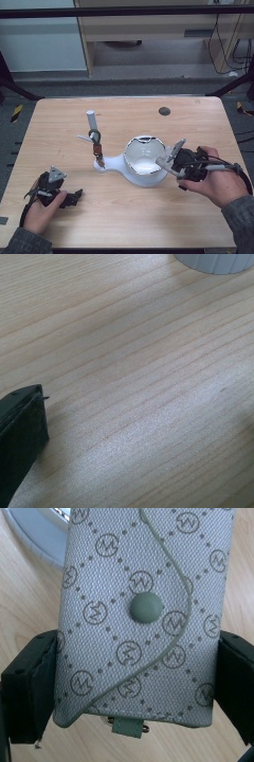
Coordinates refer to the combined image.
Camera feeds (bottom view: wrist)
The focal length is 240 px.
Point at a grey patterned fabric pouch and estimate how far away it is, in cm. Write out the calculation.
Position in the image: (145, 608)
Opposite edges: (60, 605), (220, 618)
Apparent size = √((220 - 60)² + (618 - 605)²) = 161 px
Real size ≈ 5.5 cm
Distance = focal length × real size / apparent size = 240 × 5.5 / 161 = 8.2 cm
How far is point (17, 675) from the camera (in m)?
0.064
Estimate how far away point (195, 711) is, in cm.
8.1
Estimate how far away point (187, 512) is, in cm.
7.9
